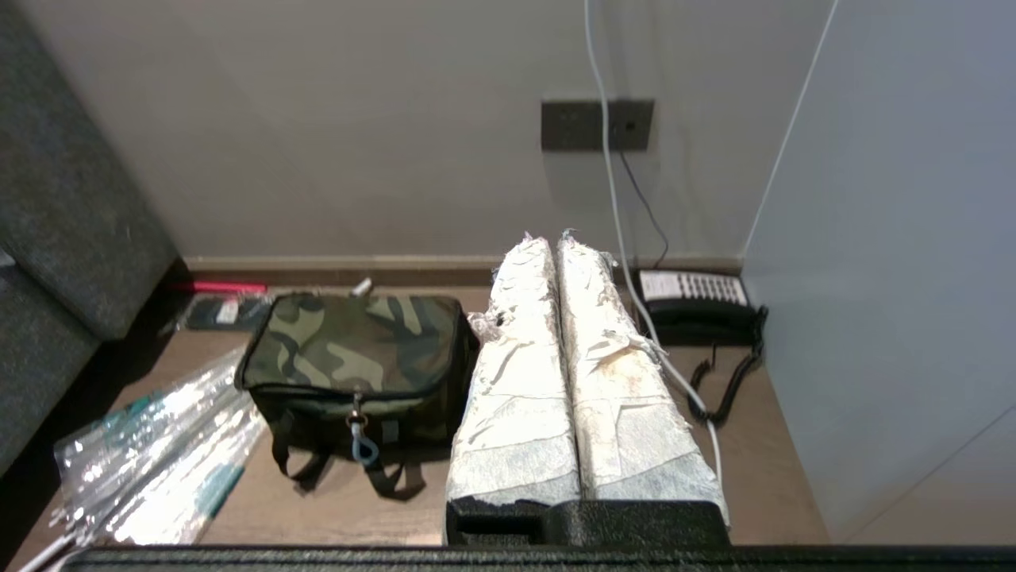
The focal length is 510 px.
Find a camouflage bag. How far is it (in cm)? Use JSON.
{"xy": [354, 372], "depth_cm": 75.1}
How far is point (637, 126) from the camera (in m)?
0.822
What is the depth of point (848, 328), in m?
0.673
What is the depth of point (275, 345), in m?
0.791
